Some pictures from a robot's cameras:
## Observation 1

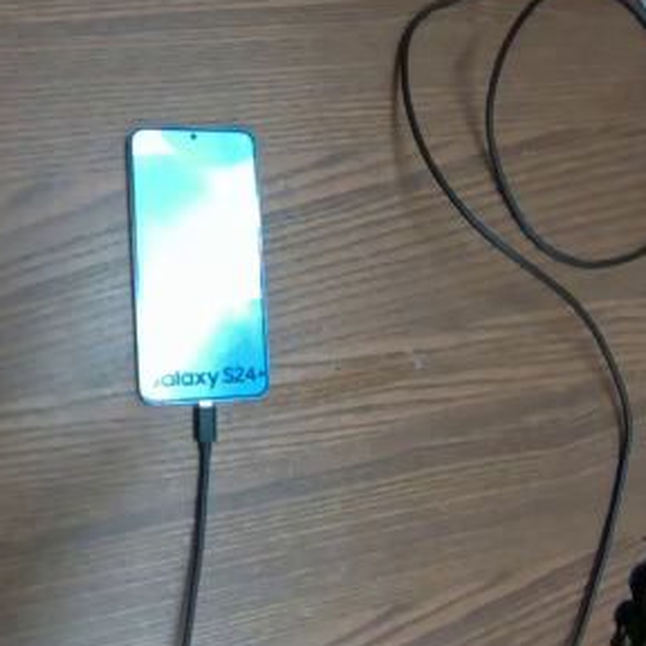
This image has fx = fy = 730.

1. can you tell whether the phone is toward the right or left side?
Left.
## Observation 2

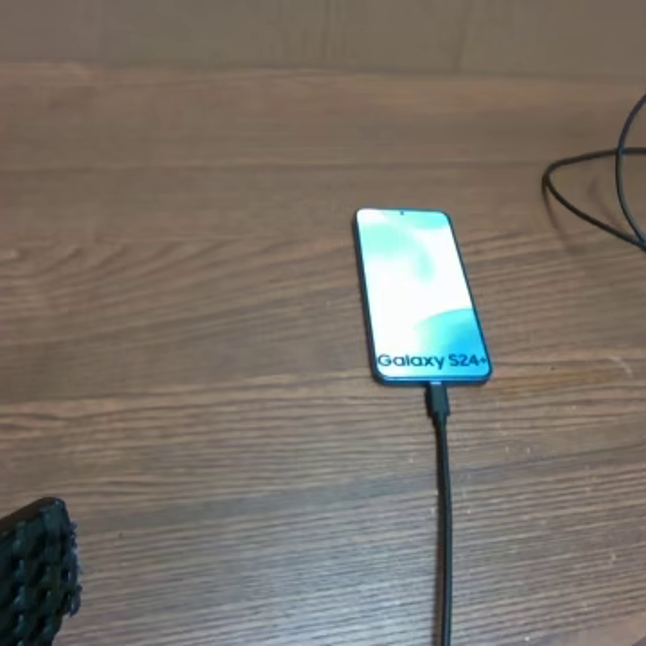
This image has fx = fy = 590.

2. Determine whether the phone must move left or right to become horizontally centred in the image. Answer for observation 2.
Left.
